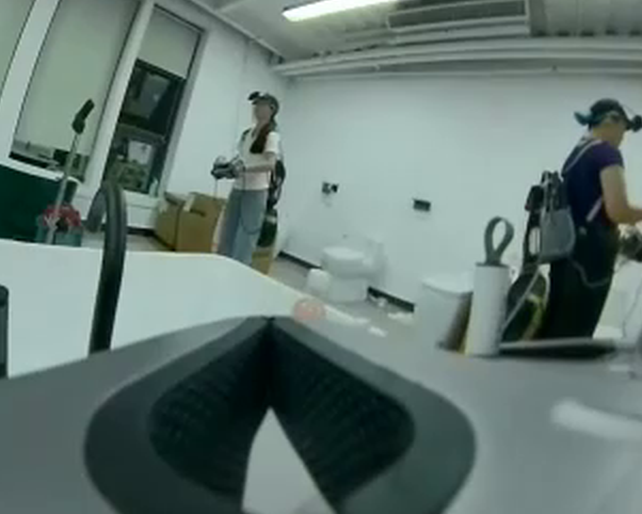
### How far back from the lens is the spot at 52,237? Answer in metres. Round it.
The z-distance from the camera to the spot at 52,237 is 1.42 metres.

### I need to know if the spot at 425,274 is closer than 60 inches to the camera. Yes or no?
no

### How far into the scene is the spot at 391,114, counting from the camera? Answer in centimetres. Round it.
The spot at 391,114 appears at a camera distance of 318 centimetres.

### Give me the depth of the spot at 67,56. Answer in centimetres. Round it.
Measured from the camera, the spot at 67,56 is 193 centimetres away.

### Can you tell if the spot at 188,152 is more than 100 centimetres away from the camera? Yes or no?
yes

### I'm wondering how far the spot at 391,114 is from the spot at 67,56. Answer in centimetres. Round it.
The spot at 67,56 and the spot at 391,114 sit about 333 centimetres from each other.

